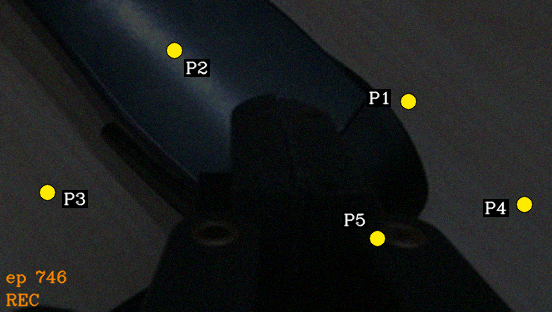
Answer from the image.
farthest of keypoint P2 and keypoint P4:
Keypoint P4.
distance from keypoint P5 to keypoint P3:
7.9 cm.
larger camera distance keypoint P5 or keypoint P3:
Keypoint P3.
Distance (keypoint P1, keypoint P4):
3.7 cm.
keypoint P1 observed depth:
14.7 cm.
